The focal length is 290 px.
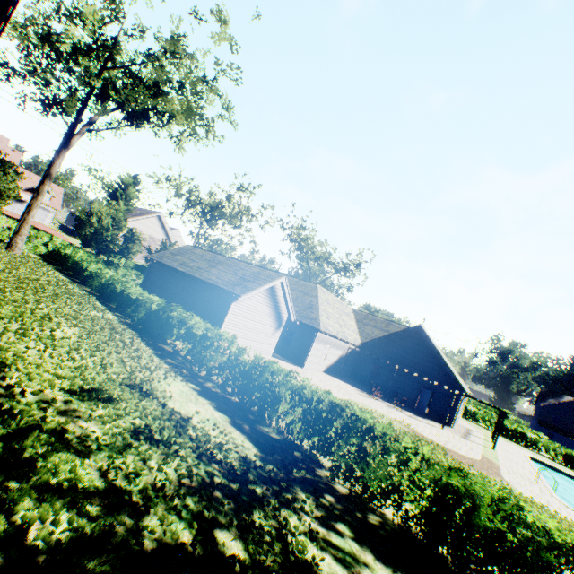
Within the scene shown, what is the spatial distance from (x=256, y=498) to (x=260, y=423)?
375 centimetres

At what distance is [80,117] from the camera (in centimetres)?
2080

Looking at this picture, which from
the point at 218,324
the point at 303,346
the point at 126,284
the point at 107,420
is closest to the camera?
the point at 107,420

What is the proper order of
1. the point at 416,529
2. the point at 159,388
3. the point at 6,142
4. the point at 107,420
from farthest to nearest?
the point at 6,142
the point at 159,388
the point at 416,529
the point at 107,420

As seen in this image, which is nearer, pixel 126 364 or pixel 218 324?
pixel 126 364

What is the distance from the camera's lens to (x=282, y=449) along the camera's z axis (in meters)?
7.71

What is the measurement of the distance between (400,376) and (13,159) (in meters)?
58.9

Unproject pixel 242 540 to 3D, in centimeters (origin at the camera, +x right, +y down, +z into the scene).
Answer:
(-62, 355, 402)

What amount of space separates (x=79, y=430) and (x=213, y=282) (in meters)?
13.1

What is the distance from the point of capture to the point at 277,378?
8930 mm

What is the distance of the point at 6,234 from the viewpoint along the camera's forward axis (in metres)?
22.2

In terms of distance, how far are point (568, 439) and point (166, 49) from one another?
89448 mm

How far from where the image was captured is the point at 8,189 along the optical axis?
23.5m

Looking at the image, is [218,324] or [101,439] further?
[218,324]

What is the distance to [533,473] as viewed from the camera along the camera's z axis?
2031 centimetres

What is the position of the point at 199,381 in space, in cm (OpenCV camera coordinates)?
(-311, 336, 1020)

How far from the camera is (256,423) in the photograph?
880cm

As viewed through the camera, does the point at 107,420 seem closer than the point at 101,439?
No

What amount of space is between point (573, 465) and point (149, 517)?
159 ft

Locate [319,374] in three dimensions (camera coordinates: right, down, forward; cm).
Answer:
(275, 734, 2409)

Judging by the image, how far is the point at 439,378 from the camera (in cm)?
2658

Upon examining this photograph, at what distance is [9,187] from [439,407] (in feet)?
136

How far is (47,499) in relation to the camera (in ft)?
9.73
